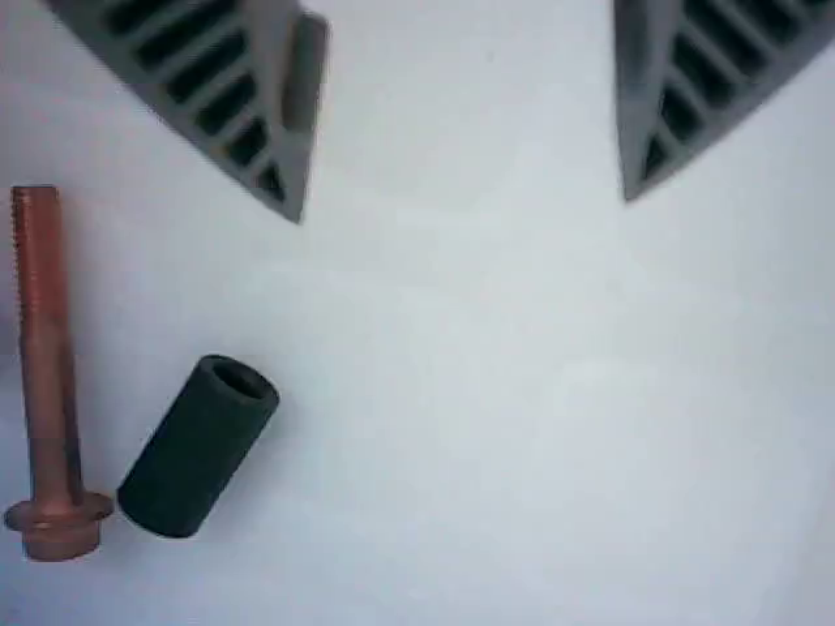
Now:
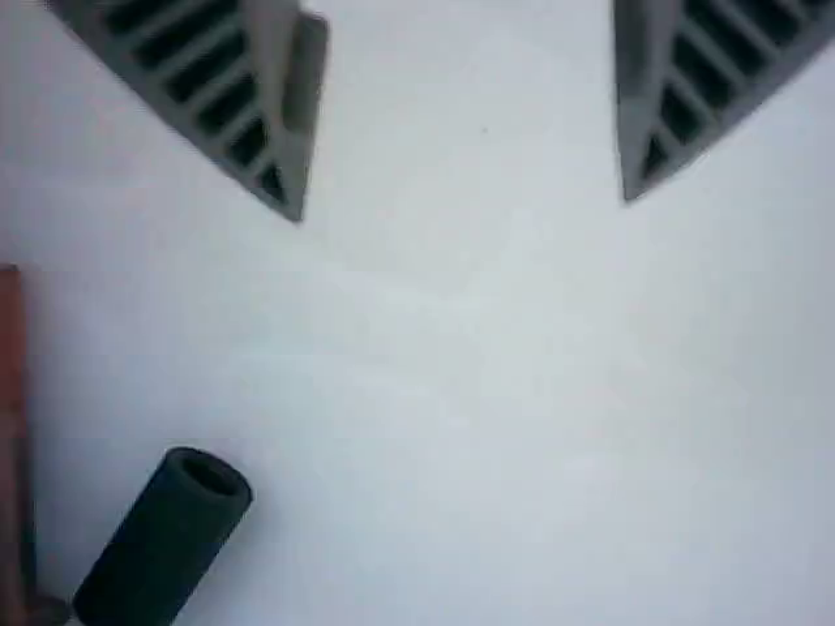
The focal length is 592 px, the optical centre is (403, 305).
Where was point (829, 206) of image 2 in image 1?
[790, 254]
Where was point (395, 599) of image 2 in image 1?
out of view
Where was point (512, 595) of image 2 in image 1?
out of view
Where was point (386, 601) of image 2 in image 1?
out of view
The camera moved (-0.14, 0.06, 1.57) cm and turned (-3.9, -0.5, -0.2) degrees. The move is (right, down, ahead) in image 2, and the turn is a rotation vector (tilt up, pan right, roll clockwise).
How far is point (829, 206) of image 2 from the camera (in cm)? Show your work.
In image 1: (790, 254)
Lens distortion: small
With the camera's turn undone = (790, 254) rotated by (3.9, 0.5, 0.2) degrees = (801, 214)
Shift in x = 801 − 829 = -28 px
Pixels from centre = 801 − 403 = 398 px
Depth = (focal length × move right − pixels from centre × move ahead) ÷ shift = (592 × (-0.14) − 398 × 1.57) ÷ (-28) = (-82.88 − 624.86) ÷ (-28) = -707.74 ÷ (-28) = 25.3 cm
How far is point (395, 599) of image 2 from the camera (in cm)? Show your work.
In image 1: out of view, so can't triangulate
Depth by eye ≈ 21.6 cm
